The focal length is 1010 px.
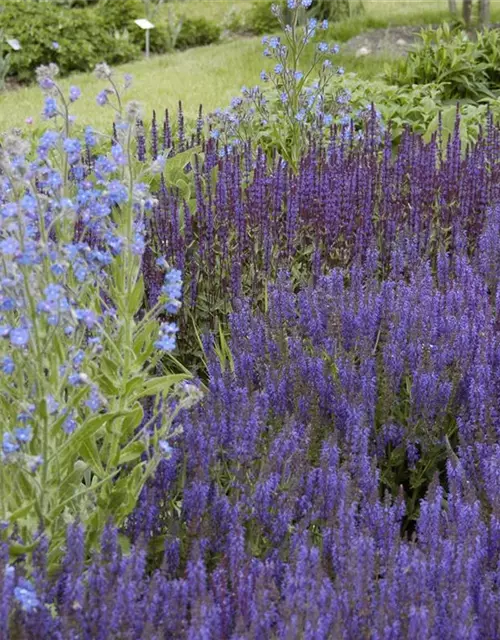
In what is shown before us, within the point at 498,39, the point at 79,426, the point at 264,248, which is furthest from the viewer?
the point at 498,39

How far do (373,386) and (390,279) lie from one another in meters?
0.83

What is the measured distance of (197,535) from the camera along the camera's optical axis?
2209mm

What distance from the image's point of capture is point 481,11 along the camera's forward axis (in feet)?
34.9

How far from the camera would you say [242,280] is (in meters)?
4.00

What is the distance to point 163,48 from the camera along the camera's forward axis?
13344 mm

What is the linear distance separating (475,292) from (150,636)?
200 cm

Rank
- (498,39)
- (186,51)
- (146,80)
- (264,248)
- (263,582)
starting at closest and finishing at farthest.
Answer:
(263,582) → (264,248) → (498,39) → (146,80) → (186,51)

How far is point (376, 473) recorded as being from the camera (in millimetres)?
2420

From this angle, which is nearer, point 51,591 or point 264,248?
point 51,591

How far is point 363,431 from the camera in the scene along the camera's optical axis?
256 cm

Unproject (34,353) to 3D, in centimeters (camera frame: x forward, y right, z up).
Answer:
(216, -46, -7)

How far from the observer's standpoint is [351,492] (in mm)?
2242

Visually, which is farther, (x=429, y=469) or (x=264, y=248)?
(x=264, y=248)

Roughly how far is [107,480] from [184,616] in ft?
1.63

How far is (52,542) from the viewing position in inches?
89.7

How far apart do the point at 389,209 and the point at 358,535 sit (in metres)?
2.34

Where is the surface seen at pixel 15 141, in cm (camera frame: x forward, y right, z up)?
(203, -47, 36)

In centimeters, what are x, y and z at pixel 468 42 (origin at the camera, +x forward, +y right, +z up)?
(758, 163, 208)

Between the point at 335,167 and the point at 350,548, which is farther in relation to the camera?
the point at 335,167

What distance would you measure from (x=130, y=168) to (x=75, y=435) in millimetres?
630

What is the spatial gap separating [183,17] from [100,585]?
12.3m

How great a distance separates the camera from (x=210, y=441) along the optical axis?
98.0 inches
